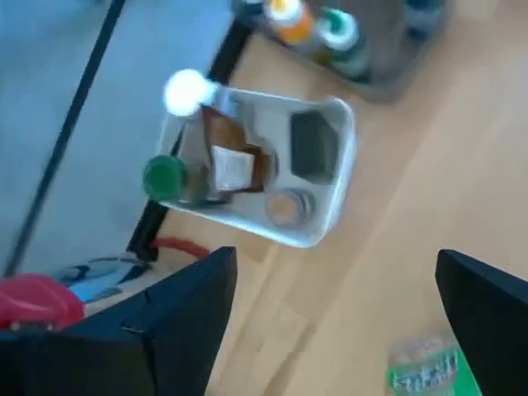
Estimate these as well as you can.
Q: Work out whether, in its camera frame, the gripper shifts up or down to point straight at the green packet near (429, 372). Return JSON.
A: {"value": "down"}
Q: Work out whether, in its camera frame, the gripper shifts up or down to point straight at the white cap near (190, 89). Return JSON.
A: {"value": "up"}
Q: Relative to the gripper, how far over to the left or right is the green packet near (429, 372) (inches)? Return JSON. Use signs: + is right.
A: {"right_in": 4.7}
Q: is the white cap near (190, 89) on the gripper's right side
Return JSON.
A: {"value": false}
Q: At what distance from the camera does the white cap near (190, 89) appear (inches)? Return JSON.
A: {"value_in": 12.7}
